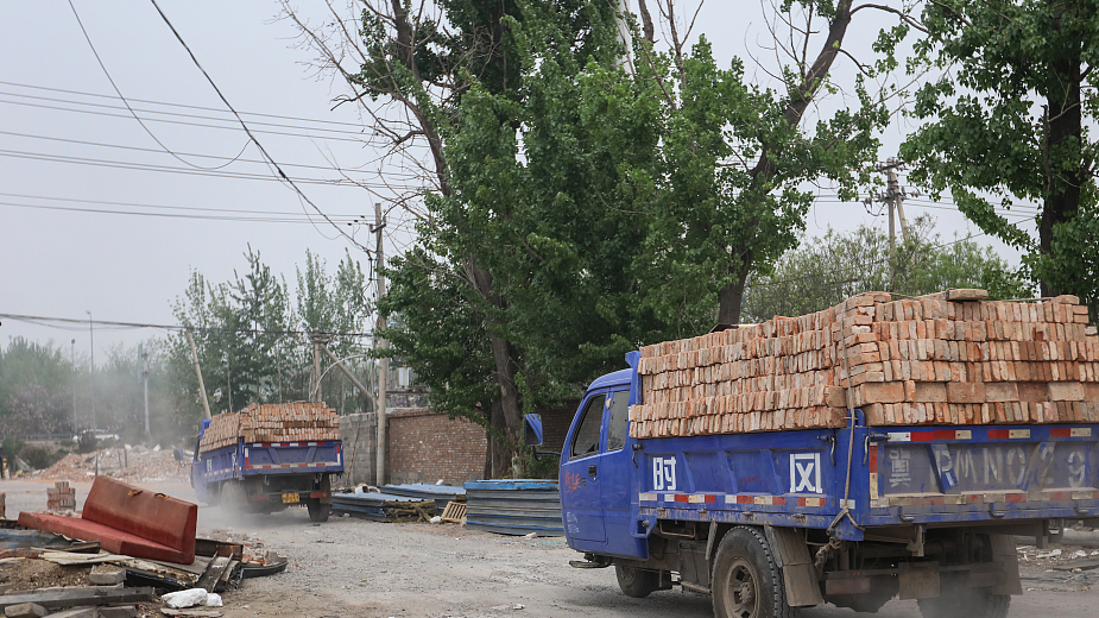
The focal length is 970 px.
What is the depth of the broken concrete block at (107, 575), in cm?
928.5
